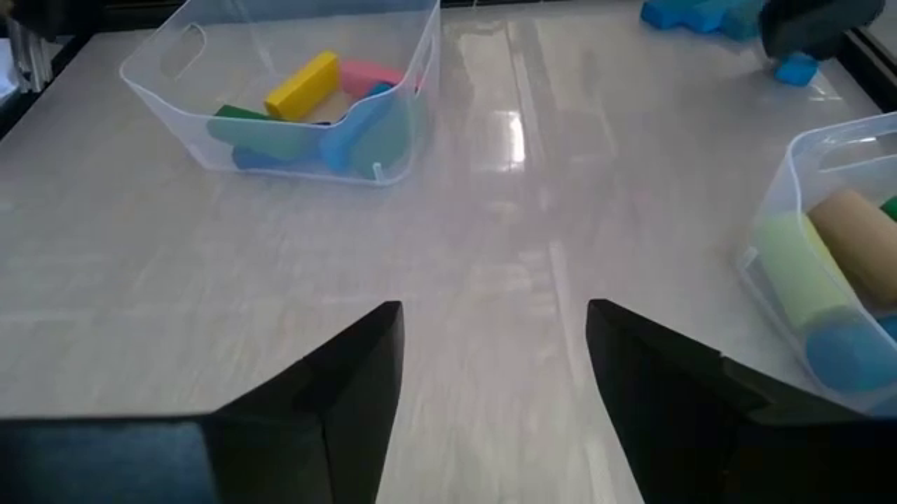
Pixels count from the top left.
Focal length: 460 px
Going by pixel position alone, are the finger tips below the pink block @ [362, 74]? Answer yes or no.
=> Yes.
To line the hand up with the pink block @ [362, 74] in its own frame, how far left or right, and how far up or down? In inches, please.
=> Left: 3.1 inches and up: 2.4 inches.
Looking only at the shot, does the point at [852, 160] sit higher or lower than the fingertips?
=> Higher.
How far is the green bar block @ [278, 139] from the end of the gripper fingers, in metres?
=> Around 0.254 metres.
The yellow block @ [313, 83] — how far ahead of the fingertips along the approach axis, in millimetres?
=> Around 308 millimetres.
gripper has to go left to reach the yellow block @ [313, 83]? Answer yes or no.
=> Yes.
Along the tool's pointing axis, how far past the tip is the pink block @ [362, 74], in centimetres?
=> Around 28.9 centimetres.
